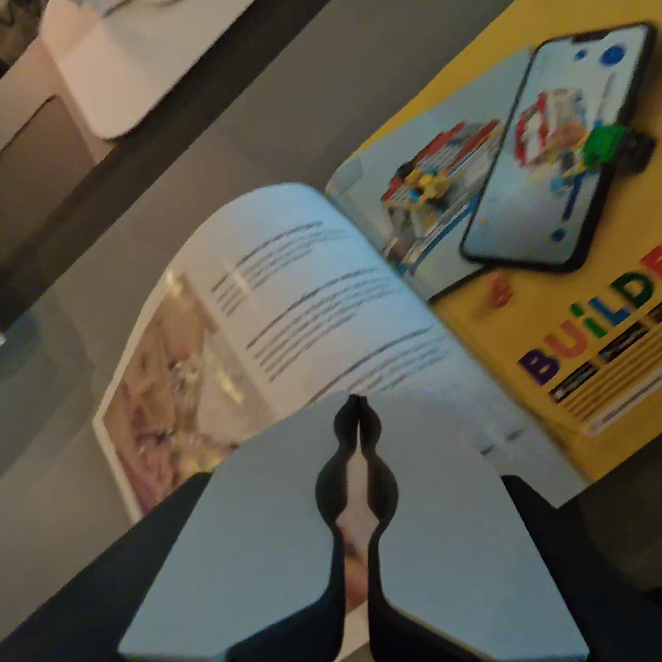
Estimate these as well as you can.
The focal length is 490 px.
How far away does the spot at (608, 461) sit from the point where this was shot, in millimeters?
156 millimeters
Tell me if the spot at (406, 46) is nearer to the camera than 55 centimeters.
yes
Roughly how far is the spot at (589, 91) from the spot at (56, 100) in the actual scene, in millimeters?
345 millimeters
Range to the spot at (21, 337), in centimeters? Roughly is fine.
33 centimeters
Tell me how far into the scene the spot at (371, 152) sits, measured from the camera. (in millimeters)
248 millimeters
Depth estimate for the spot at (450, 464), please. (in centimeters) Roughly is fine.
9 centimeters
